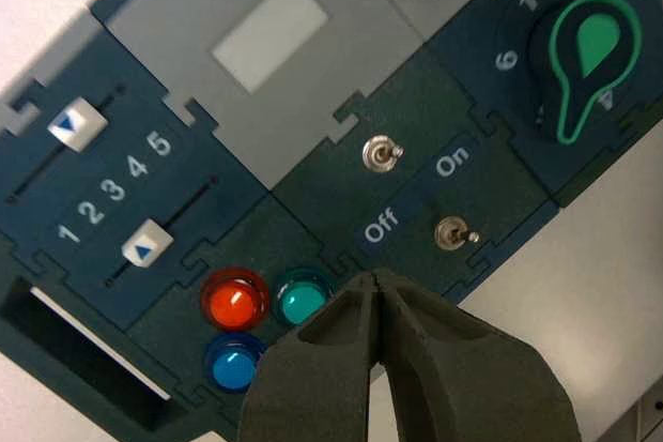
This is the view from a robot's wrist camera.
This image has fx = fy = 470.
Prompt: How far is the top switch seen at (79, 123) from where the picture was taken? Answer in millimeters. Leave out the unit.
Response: 189

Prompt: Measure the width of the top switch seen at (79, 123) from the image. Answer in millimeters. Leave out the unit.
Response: 18

